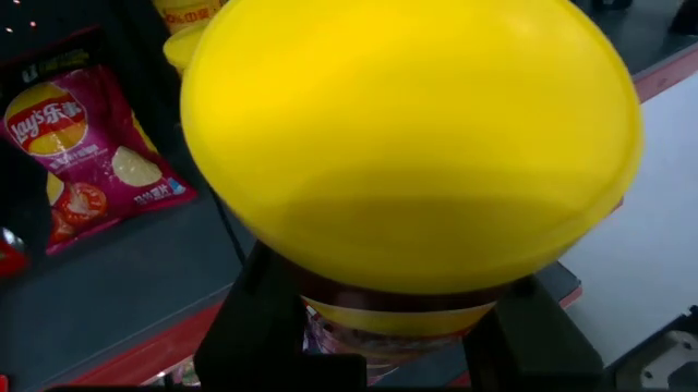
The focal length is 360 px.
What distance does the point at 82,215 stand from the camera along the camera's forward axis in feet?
1.243

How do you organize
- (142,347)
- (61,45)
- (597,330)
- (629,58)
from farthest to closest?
(597,330), (629,58), (61,45), (142,347)

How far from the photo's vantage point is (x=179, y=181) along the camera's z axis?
0.420m

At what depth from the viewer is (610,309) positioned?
1.188 m

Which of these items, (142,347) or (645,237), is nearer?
(142,347)

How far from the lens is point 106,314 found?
334 millimetres

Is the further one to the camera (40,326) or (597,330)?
(597,330)

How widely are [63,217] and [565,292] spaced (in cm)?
133.1

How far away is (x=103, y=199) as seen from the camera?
0.377 meters

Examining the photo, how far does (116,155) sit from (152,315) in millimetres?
175

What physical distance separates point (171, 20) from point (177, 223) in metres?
0.208

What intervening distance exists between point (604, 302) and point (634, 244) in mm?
275

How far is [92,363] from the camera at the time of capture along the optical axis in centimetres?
30.1

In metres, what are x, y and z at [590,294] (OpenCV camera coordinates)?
(0.832, 0.322, 1.216)

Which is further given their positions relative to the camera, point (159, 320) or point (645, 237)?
point (645, 237)

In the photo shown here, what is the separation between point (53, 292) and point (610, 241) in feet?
5.205

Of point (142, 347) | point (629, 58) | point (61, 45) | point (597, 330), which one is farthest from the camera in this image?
point (597, 330)

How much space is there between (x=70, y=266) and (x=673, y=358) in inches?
25.39

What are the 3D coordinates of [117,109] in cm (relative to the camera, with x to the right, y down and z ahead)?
(-26.7, -10.6, 41.3)

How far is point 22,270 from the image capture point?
0.387 meters

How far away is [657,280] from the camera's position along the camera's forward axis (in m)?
1.227

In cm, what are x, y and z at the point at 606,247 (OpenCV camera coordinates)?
(95.0, 17.2, 130.0)

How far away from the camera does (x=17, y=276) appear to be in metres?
0.383
